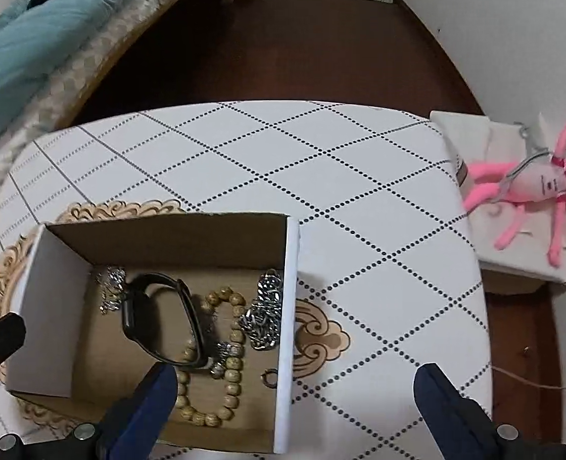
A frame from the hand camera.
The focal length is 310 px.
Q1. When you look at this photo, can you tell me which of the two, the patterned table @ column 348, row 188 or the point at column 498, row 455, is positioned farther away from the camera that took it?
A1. patterned table @ column 348, row 188

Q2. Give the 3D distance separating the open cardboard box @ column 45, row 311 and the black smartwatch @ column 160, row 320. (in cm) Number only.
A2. 9.0

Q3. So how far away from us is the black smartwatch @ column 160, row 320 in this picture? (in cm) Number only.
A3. 20.7

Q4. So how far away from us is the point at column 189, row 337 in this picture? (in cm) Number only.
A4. 19.9

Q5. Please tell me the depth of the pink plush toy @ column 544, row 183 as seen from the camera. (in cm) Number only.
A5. 48.3

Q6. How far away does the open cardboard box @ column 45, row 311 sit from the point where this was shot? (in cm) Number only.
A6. 16.9

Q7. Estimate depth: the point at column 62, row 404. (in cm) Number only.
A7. 14.7

